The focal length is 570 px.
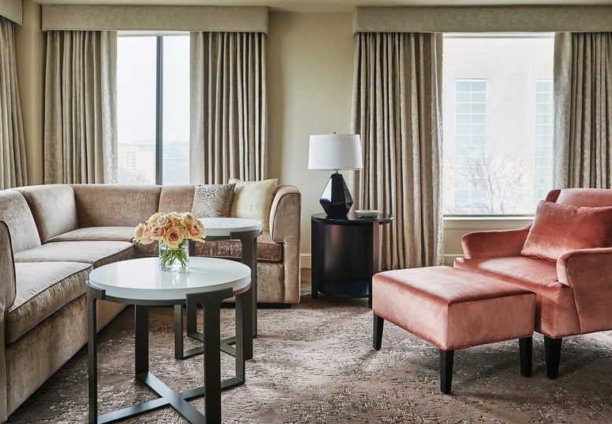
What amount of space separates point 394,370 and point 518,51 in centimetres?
416

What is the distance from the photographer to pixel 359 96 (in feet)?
17.6

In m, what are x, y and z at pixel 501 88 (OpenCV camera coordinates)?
(1.95, -1.24, 5.73)

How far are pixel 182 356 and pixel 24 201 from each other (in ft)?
5.82

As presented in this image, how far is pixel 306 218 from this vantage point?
5.56 m

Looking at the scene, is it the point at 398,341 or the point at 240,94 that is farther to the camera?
the point at 240,94

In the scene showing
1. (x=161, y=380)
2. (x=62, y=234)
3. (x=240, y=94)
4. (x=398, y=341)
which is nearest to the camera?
(x=161, y=380)

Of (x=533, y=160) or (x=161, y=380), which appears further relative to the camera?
(x=533, y=160)

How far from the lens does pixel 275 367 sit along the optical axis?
276 centimetres

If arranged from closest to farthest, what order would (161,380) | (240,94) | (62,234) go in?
(161,380)
(62,234)
(240,94)

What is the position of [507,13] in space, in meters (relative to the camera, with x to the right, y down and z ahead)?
(1.85, -1.83, 5.29)

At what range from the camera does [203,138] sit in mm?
5295

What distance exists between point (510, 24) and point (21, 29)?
14.6ft

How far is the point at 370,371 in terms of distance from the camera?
2.73 meters

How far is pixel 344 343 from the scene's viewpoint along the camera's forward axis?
10.4 ft

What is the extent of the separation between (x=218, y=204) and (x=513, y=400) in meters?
2.59

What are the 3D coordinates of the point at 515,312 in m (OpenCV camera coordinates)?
(0.94, 0.45, 2.59)

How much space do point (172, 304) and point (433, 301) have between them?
1163 mm

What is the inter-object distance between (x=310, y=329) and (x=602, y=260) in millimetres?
1624

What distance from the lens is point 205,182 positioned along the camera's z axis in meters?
5.31

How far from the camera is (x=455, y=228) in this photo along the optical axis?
5.62m

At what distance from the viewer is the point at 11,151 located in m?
4.91

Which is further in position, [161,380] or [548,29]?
[548,29]
